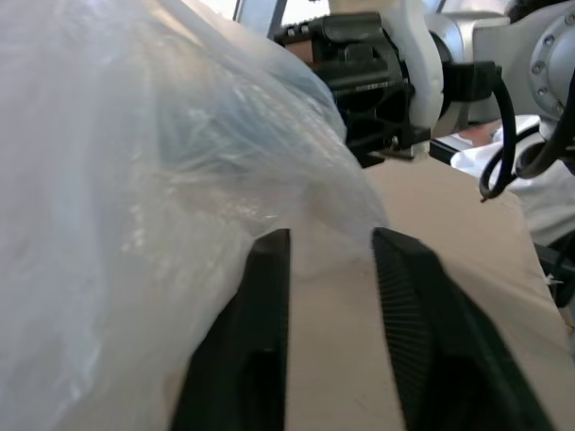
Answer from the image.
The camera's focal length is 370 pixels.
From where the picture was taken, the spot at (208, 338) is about 63 millimeters away.
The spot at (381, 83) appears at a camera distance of 142 millimeters.
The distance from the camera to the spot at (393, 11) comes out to 152 millimeters.
